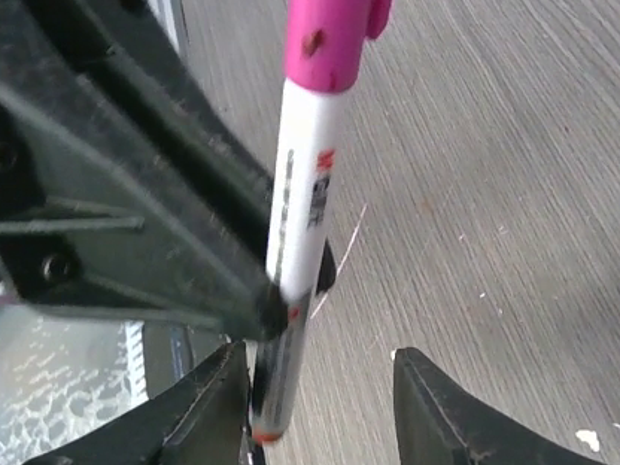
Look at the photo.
How far does the camera sit from point (266, 218)?
a. 6.7cm b. 12.2cm c. 22.0cm
b.
closer to camera: point (590, 209) or point (231, 227)?
a. point (231, 227) b. point (590, 209)
a.
Ranking point (197, 155) and point (613, 383) by distance from the camera, which comes out farther?
a. point (613, 383) b. point (197, 155)
a.
